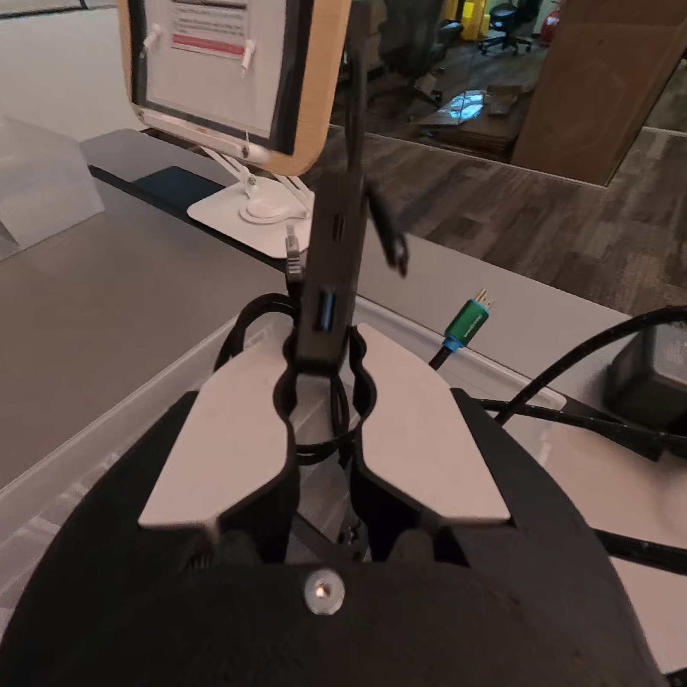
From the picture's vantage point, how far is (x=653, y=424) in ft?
0.999

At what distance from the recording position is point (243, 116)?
1.188 feet

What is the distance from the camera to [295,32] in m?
0.307

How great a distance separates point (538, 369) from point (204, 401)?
0.354 meters

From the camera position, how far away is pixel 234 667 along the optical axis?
0.137ft

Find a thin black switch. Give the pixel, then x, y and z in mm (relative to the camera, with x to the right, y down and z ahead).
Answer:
[332, 273], at (-4, -22, 107)

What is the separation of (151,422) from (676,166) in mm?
3412

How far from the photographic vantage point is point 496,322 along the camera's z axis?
15.72 inches

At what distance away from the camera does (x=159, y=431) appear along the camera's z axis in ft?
0.263

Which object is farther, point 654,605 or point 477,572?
point 654,605

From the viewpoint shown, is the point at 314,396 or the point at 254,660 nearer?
the point at 254,660

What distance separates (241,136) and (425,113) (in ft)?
11.302

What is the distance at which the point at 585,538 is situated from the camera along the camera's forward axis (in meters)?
0.062

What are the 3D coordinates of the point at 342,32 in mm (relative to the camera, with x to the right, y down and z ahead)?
(-2, -259, 293)

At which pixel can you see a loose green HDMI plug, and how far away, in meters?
(466, 322), 0.229 meters

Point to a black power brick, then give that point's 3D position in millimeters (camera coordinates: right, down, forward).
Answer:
(667, 366), at (254, 18, 284)

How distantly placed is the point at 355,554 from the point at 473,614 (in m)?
0.181

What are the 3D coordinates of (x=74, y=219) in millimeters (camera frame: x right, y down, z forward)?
(-415, -191, 518)

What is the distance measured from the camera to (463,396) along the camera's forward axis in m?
0.094

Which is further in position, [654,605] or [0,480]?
[0,480]

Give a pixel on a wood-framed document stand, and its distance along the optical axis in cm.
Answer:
[229, 50], 34.8 cm
